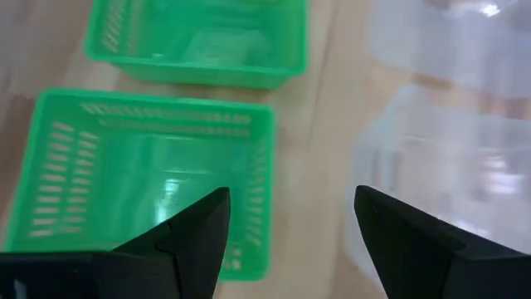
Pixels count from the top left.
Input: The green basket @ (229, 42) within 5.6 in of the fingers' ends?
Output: no
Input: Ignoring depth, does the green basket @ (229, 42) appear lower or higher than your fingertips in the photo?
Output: higher
